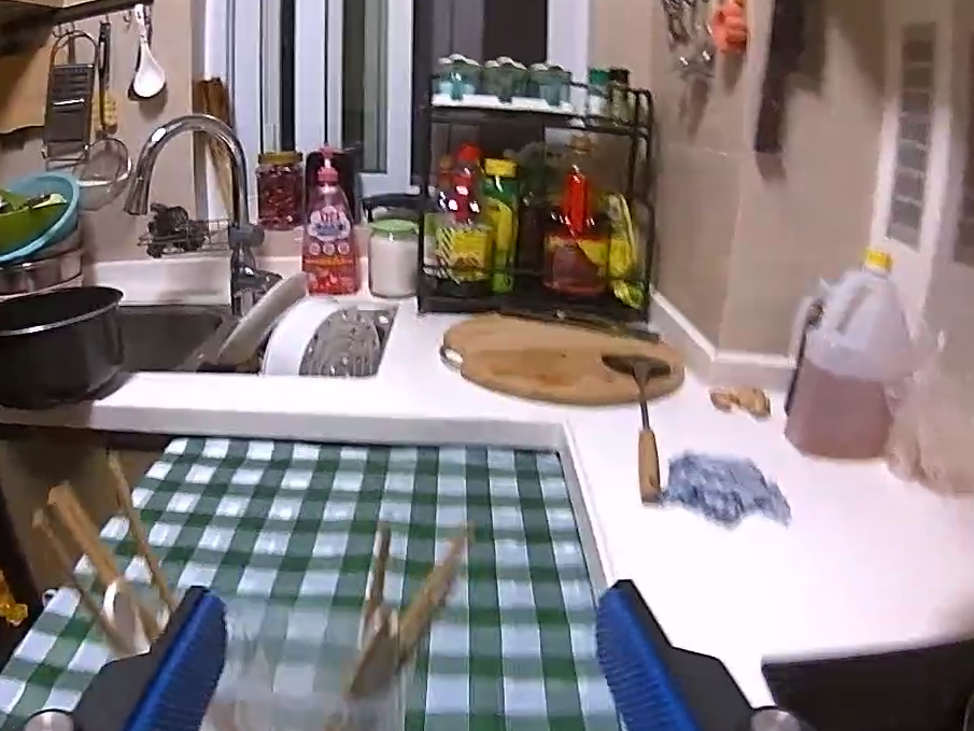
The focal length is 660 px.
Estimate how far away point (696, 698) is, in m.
0.086
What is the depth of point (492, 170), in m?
1.071
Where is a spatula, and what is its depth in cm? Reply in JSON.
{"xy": [647, 448], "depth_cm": 64.9}
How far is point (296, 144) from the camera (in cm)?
127.3
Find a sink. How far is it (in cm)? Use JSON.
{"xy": [160, 335], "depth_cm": 105.9}
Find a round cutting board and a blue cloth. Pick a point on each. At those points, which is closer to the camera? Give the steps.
Round cutting board: at (560, 359), depth: about 88.1 cm
Blue cloth: at (727, 487), depth: about 57.1 cm
Comparison: 57.1 < 88.1
Closer to the camera: blue cloth
